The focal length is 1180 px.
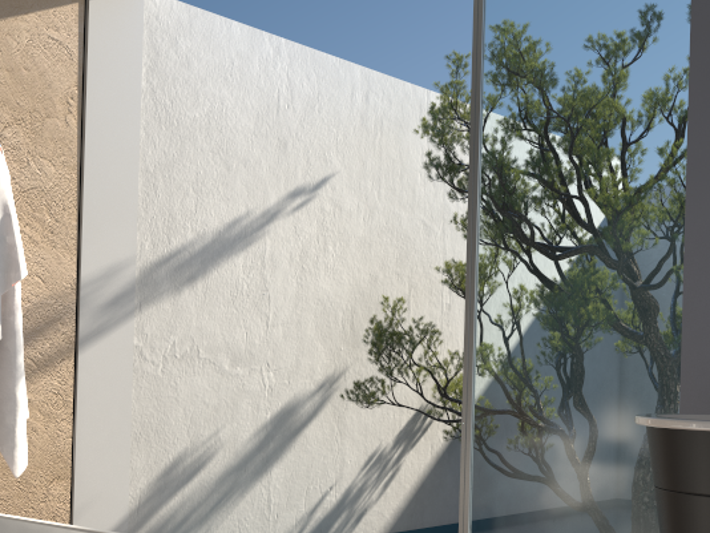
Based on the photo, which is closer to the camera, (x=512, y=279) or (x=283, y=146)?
(x=512, y=279)

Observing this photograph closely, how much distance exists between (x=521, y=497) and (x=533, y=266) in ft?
2.72

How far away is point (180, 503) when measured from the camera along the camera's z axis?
6.25m

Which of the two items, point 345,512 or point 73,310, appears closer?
point 73,310

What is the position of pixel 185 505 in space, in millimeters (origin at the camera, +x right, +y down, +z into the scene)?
(-913, 1288, 6278)

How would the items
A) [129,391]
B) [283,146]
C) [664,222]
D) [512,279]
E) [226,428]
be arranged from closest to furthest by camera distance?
[664,222]
[512,279]
[129,391]
[226,428]
[283,146]

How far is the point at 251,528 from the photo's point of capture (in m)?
6.66

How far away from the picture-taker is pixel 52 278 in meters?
5.69

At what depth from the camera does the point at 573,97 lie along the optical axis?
13.6 feet

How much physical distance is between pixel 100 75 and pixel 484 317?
2.64m

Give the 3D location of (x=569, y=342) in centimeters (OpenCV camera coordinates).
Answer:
(75, 26, 408)

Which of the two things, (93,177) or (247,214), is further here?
(247,214)

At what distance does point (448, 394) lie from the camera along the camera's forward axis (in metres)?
7.74

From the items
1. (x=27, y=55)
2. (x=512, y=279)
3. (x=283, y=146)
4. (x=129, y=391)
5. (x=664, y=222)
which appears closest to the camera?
(x=664, y=222)

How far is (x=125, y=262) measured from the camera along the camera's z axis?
19.8ft

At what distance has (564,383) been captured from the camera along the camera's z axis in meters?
4.07

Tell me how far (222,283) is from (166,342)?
1.71 ft

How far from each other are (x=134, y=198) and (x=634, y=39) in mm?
2953

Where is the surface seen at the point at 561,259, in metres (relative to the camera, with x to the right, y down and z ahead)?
(0.73, -0.02, 4.13)

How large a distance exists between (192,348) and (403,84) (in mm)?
2565

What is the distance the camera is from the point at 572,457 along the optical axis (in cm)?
402

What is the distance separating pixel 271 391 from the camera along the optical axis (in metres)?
6.83

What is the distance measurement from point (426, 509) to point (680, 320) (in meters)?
4.45
